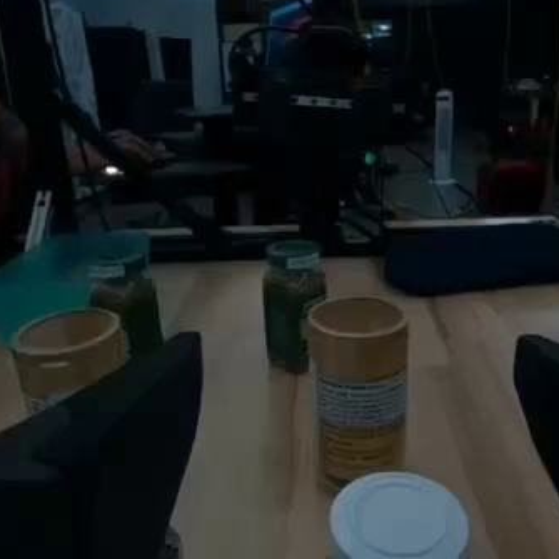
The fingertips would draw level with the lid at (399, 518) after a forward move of 4 cm.
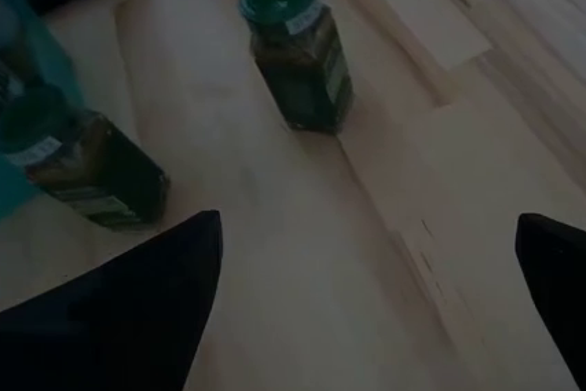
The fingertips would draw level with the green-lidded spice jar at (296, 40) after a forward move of 15 cm.
